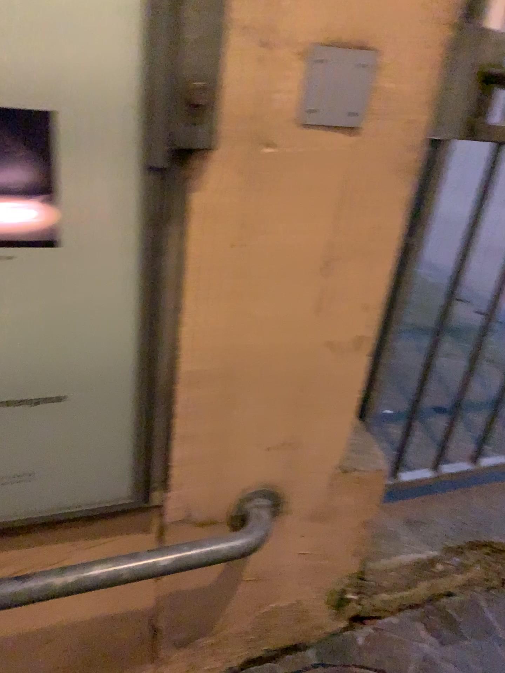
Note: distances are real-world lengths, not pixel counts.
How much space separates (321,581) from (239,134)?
96 cm

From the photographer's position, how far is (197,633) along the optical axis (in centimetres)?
114

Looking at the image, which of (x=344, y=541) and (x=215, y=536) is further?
(x=344, y=541)

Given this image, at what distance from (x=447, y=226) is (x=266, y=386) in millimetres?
2201

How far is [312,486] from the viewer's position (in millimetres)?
1042

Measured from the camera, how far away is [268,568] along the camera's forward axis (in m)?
1.12

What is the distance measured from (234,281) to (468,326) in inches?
78.0

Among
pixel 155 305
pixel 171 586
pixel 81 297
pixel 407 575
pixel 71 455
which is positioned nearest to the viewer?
pixel 81 297

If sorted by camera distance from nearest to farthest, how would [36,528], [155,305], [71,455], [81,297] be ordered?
[81,297]
[155,305]
[71,455]
[36,528]

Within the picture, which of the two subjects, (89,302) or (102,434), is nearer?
(89,302)

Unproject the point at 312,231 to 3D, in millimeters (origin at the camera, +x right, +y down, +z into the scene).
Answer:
(85, -136, 778)

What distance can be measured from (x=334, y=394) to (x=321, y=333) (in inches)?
5.0

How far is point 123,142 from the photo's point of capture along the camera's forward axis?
63 cm

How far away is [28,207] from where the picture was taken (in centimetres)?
78

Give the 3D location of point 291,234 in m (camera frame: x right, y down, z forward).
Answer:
(0.06, -0.13, 0.77)

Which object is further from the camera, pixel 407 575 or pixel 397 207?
pixel 407 575

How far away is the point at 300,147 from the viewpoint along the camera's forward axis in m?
0.71

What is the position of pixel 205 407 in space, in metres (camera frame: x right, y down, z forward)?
(-0.07, 0.12, 0.87)

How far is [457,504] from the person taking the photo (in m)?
1.45

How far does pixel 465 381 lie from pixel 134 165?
1.70 m

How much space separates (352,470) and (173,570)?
383mm

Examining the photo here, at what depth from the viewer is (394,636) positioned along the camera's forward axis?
52.0 inches

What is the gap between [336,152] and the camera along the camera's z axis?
73 cm
